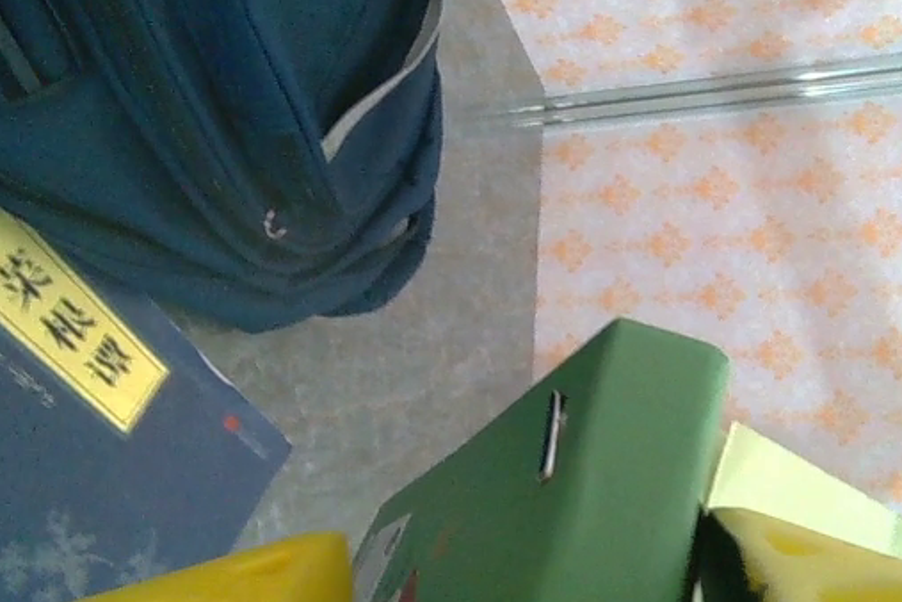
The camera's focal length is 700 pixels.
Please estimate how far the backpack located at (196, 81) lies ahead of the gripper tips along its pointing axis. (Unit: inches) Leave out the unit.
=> 6.1
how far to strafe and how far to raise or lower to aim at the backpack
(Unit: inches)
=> left 4.1, up 1.4
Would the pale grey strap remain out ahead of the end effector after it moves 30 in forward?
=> no
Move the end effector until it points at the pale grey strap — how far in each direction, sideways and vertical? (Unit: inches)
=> left 1.9, up 1.3
